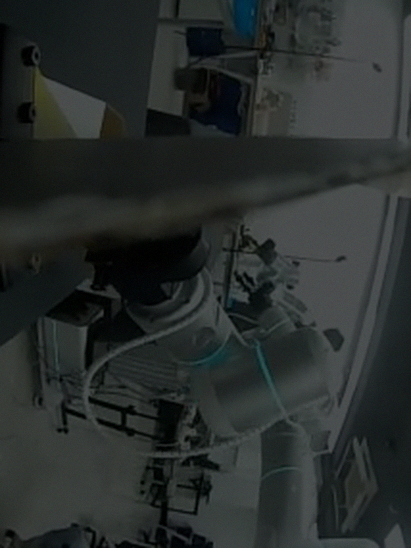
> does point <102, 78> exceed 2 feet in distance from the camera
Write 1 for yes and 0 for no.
0
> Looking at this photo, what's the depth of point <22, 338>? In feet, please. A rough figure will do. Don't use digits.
six feet
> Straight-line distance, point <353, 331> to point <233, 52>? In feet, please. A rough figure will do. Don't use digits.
thirteen feet
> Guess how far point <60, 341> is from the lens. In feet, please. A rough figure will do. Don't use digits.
six feet
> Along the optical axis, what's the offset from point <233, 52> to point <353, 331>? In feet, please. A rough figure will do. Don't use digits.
five feet
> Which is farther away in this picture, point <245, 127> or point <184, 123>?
point <245, 127>
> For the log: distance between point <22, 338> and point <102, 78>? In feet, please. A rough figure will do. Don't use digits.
five feet
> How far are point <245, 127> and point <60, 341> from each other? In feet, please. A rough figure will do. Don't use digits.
ten feet
